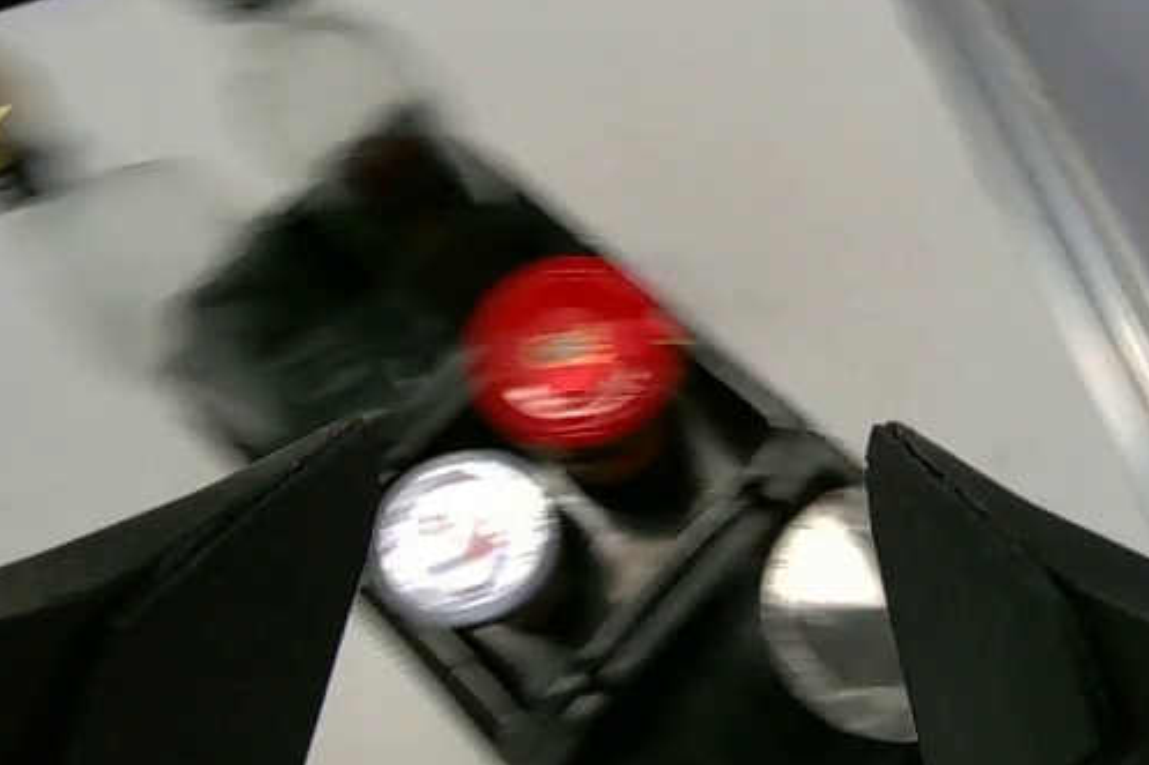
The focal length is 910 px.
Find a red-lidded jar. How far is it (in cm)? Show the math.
Location: (579, 359)
Edge pixels: (532, 449), (630, 281)
Apparent size = sqrt((630 - 532)^2 + (449 - 281)^2) = 194 px
True size: about 6.3 cm
Distance from the camera = focal length * true size / apparent size = 910 * 6.3 / 194 = 29.6 cm
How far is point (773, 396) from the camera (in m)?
0.347
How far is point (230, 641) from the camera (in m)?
0.098
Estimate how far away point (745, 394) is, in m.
0.347
